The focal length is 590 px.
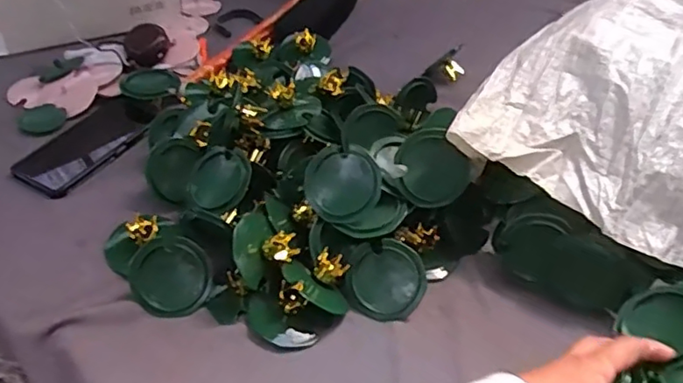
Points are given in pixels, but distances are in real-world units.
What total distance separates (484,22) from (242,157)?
64.5 centimetres

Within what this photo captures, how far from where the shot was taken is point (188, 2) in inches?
41.81

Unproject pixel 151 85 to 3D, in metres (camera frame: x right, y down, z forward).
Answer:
(-0.259, -0.146, 0.807)

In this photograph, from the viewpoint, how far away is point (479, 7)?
110.4 centimetres

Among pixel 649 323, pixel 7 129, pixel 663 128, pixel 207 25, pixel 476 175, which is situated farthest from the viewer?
pixel 207 25

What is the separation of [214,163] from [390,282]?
0.738ft

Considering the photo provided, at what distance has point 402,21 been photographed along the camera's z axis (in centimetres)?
104.5

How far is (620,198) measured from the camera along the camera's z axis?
55.2cm

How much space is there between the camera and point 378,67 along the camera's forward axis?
0.939 metres

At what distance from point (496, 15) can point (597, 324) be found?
69.7cm

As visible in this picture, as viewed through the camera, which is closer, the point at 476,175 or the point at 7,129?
the point at 476,175

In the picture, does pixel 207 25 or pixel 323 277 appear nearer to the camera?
pixel 323 277

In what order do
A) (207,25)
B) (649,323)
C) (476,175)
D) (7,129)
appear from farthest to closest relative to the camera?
(207,25)
(7,129)
(476,175)
(649,323)

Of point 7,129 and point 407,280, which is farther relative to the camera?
point 7,129

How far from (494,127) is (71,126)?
1.764 ft

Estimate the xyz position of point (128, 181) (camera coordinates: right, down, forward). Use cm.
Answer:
(-23.8, -1.1, 65.8)

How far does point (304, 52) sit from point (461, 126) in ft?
1.306

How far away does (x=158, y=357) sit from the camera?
1.801 ft

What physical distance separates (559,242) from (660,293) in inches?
4.11

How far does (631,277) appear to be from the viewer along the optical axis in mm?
562

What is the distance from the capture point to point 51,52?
0.879 meters

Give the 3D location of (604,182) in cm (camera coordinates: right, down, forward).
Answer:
(25.0, -0.9, 56.1)

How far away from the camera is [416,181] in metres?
0.579
